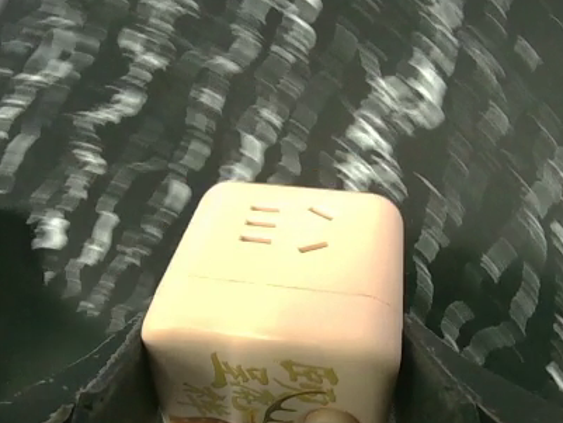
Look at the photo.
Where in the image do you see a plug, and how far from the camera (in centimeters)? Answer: [278, 314], 11.2 centimeters
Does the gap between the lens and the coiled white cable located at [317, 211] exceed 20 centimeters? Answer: Not in the image.
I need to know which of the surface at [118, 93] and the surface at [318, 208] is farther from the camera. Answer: surface at [118, 93]
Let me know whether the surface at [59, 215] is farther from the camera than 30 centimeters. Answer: Yes.
